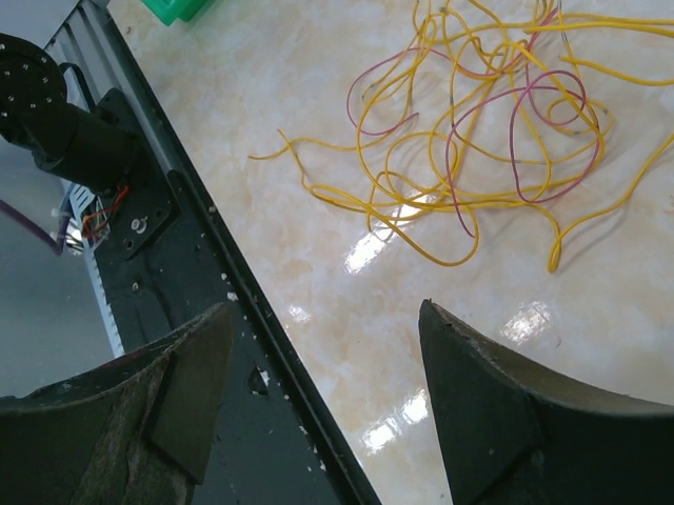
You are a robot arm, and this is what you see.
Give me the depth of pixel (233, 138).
Approximately 34.1 centimeters.
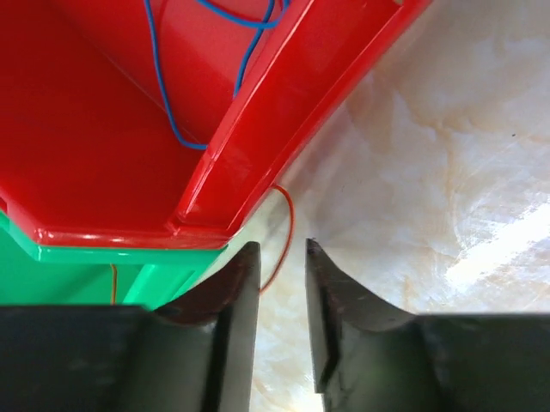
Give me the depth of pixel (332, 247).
Approximately 15.0 centimeters.
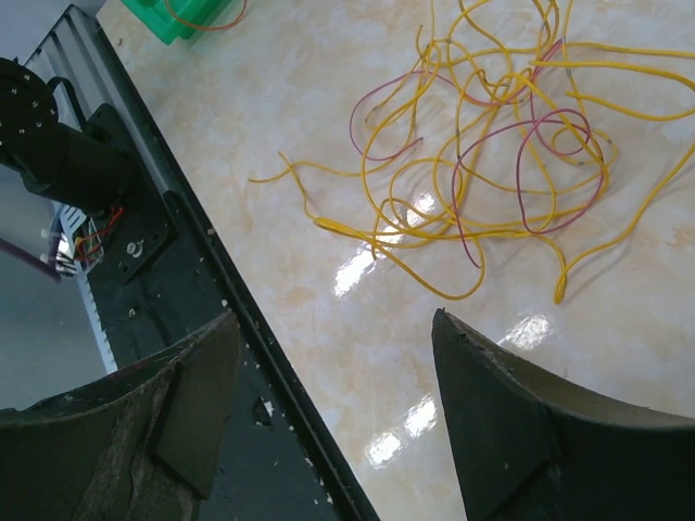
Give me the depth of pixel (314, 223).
Approximately 29.2 centimeters.
